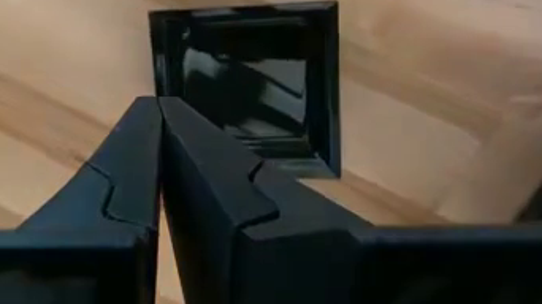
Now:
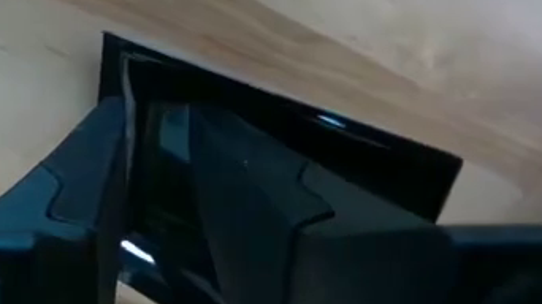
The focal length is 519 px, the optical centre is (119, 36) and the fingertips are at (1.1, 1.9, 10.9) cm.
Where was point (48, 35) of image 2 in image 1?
[119, 10]
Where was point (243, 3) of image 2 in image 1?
out of view
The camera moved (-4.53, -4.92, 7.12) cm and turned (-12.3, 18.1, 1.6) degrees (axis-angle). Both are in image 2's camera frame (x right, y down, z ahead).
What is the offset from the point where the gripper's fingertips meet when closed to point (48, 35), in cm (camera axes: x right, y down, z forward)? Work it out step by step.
In image 1: (119, 10)
Lens distortion: small
With the camera's turn undone = (119, 10) rotated by (12.3, -18.1, -1.6) degrees = (-57, -108)
Disparity in y = -108 - 35 = -143 px
Pixels from centre = -108 - 36 = -144 px
Depth = (focal length · move down - pixels from centre · move ahead) / disparity = (519 · (-4.92) - (-144) · 7.12) / (-143) = (-2553.48 - (-1025.28)) / (-143) = -1528.2 / (-143) = 10.7 cm
Right of the camera = (x - centre x) · depth / focal length = (48 - 119) · 10.7 / 519 = -1.5 cm
Down from the camera = (y - centre y) · depth / focal length = (35 - 36) · 10.7 / 519 = 0.0 cm
Offset = (right, down, depth) - fingertips = (-1.5, 0.0, 10.7) - (1.1, 1.9, 10.9) = (-2.6, -1.9, -0.2) cm
Between the fingers? no
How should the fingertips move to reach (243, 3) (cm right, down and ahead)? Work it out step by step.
In image 1: out of view, so can't triangulate
Depth ≈ 11.1 cm
Right of the camera = (x - centre x) · depth / focal length = (243 - 119) · 11.1 / 519 = 2.7 cm
Down from the camera = (y - centre y) · depth / focal length = (3 - 36) · 11.1 / 519 = -0.7 cm
Offset = (right, down, depth) - fingertips = (2.7, -0.7, 11.1) - (1.1, 1.9, 10.9) = (1.6, -2.6, 0.2) cm
Between the fingers? no
